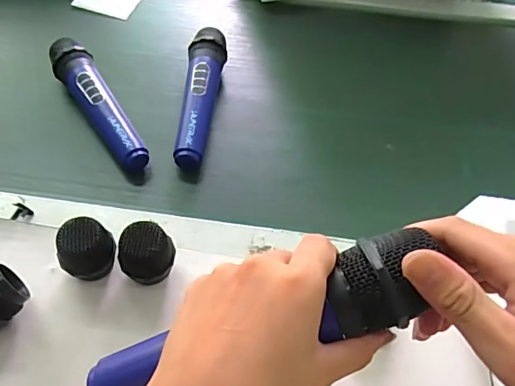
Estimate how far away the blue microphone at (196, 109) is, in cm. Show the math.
Edges: (212, 27), (190, 173)
Actual size parallel to the image plane ≈ 17.5 cm
Apparent size = √((212 − 190)² + (173 − 27)²) = 148 px
Focal length ≈ 450 px
Depth = focal length × actual size ÷ apparent size = 450 × 17.5 ÷ 148 = 53.2 cm
